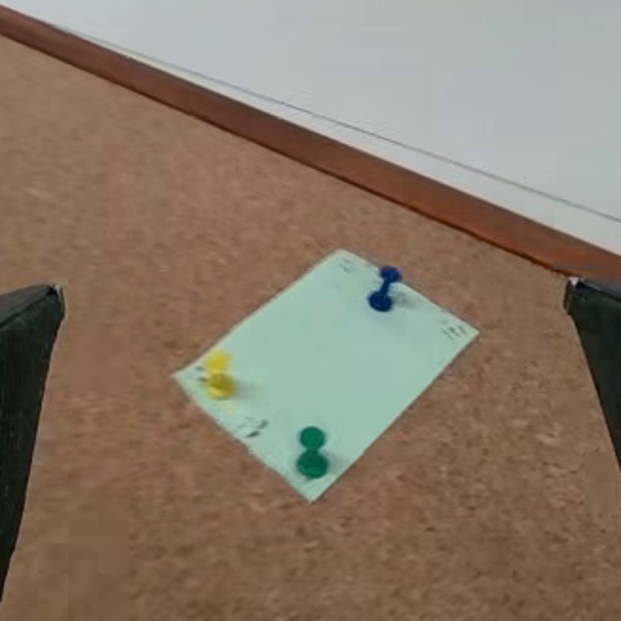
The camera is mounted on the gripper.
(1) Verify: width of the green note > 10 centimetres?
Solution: No
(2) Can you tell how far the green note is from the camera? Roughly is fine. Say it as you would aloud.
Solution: Twenty centimetres
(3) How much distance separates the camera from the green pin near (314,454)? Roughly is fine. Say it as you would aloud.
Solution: Eighteen centimetres
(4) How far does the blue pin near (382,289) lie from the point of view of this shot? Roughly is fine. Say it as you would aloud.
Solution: Twenty-two centimetres
